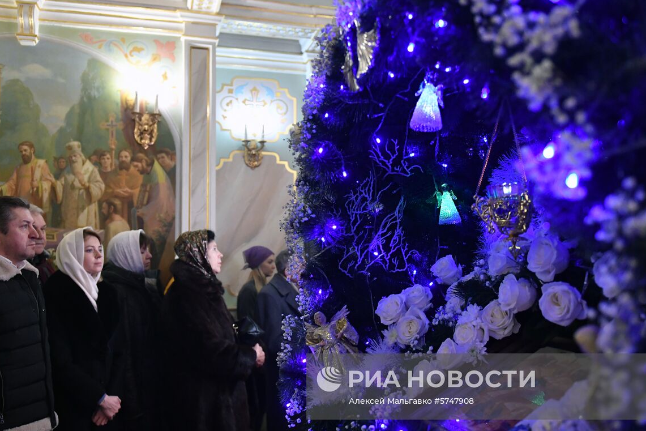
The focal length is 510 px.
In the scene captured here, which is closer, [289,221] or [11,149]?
[289,221]

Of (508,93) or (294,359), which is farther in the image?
(294,359)

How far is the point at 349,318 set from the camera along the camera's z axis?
6.75 ft

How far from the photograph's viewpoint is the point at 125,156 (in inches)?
185

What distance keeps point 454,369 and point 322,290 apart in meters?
0.61

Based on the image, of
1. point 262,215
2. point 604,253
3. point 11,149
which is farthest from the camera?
point 262,215

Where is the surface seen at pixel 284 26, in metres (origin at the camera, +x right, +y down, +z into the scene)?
(-0.41, -1.98, 5.38)

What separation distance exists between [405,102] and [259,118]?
13.1 feet

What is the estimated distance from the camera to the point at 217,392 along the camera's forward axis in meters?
3.01

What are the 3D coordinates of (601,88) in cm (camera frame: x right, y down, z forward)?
(47, -22, 89)

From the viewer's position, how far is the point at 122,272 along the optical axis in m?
3.15

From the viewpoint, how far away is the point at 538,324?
1.55m

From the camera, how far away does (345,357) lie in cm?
193

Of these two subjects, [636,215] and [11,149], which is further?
[11,149]

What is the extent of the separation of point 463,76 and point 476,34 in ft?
1.33

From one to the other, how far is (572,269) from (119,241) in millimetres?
2644

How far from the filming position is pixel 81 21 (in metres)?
4.69

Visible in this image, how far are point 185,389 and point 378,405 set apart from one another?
1691 millimetres

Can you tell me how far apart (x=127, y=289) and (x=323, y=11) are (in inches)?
144

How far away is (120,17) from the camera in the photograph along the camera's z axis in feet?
15.7

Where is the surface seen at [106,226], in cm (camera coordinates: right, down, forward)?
(-196, 10, 457)

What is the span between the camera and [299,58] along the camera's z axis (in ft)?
19.3

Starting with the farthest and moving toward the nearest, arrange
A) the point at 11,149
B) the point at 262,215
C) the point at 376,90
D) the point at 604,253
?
the point at 262,215 > the point at 11,149 > the point at 376,90 > the point at 604,253
